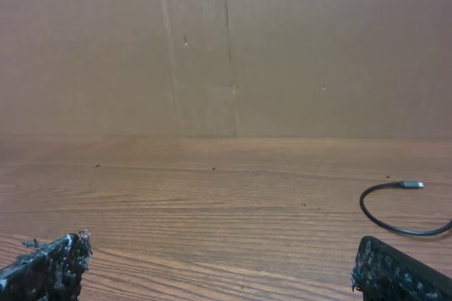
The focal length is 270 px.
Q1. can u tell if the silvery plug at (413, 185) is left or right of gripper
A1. Right for the silvery plug at (413, 185).

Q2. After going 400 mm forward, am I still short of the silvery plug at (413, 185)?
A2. No

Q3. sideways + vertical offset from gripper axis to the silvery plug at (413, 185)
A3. You'd move 284 mm right and 150 mm down.

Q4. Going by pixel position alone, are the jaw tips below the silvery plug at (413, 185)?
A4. Yes.

